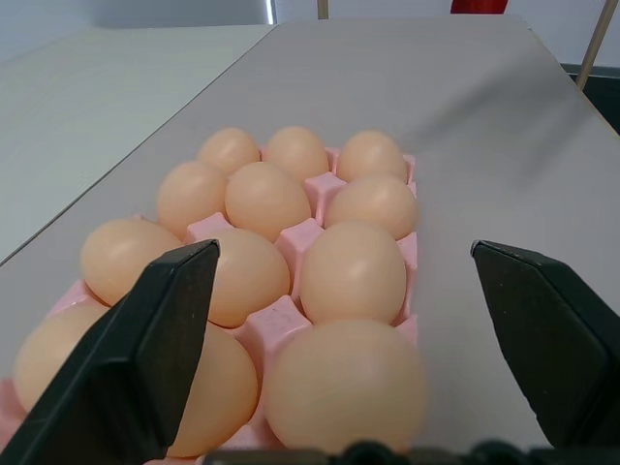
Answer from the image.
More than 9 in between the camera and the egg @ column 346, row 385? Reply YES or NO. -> NO
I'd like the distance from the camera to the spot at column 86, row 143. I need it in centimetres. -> 32.2 cm, roughly.
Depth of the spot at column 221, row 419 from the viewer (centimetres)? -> About 10.5 cm from the camera.
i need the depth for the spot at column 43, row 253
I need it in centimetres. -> 21.4 cm, roughly.
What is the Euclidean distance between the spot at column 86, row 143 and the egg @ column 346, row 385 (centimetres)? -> Around 32.2 cm.
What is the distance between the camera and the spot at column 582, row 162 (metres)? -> 0.248 m, roughly.
